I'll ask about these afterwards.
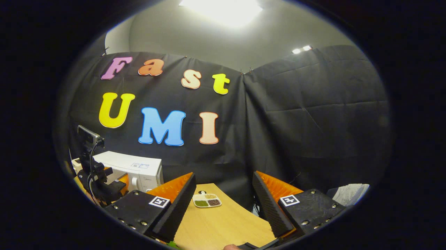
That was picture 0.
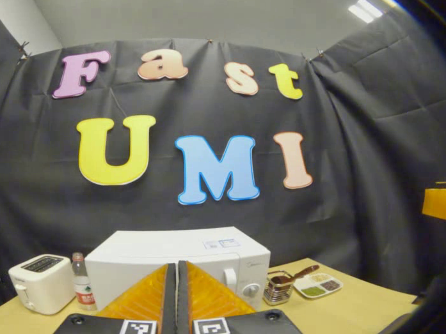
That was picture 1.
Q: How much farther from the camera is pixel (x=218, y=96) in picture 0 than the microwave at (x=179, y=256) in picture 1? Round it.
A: 61 centimeters
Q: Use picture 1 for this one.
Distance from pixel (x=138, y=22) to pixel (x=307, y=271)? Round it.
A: 298 centimeters
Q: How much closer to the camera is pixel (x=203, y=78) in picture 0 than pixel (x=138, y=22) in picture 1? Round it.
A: 82 centimeters
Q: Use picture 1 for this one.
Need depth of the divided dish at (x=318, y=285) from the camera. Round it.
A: 59 centimeters
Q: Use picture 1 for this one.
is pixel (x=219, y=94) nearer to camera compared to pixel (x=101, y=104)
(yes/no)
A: No
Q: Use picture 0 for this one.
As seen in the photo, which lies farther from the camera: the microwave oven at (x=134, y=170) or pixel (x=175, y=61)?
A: Pixel (x=175, y=61)
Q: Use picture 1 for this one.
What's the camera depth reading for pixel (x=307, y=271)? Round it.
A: 47 centimeters
